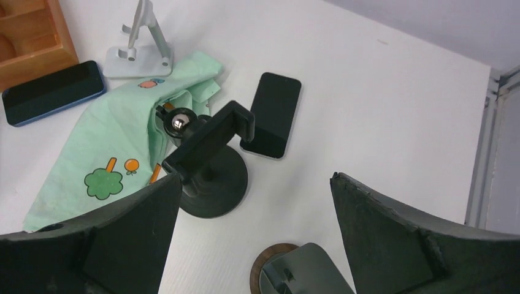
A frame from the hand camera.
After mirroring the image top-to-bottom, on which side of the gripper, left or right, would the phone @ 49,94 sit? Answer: left
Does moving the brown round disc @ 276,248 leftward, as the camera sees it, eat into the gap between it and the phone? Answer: yes
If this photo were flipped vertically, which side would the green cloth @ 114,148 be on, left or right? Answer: left
